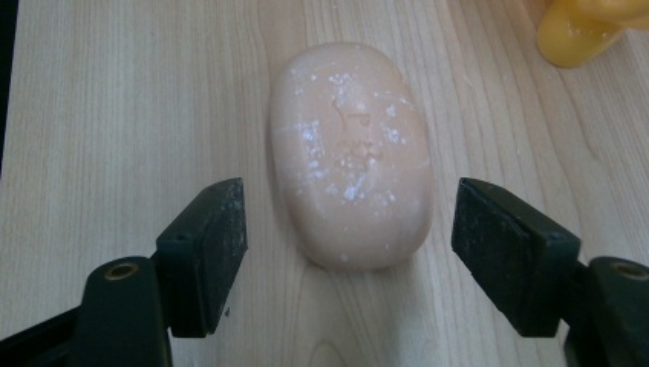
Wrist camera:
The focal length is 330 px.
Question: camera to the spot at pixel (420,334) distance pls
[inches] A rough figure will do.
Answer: about 5 inches

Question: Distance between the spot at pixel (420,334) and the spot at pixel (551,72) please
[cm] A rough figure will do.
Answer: about 13 centimeters

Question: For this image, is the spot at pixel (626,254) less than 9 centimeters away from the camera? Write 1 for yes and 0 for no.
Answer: 0

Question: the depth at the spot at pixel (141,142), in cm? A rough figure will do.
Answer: about 14 centimeters

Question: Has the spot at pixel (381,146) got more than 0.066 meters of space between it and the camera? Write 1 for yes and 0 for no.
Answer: 1

